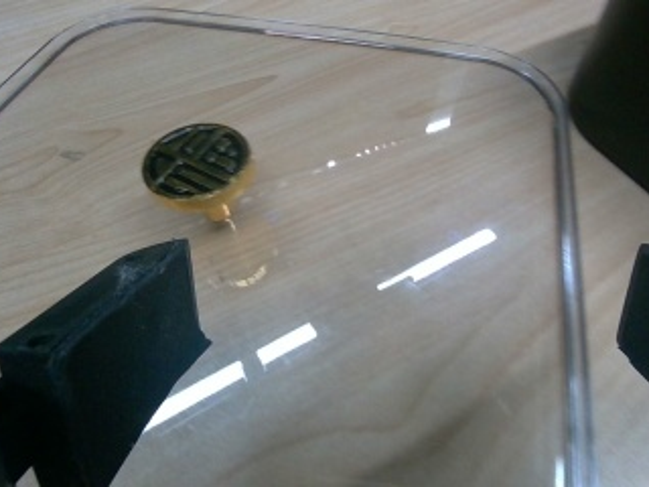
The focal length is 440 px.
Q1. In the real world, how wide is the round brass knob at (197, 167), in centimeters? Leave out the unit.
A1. 3.1

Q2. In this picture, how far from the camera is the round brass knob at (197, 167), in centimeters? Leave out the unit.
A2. 13.0

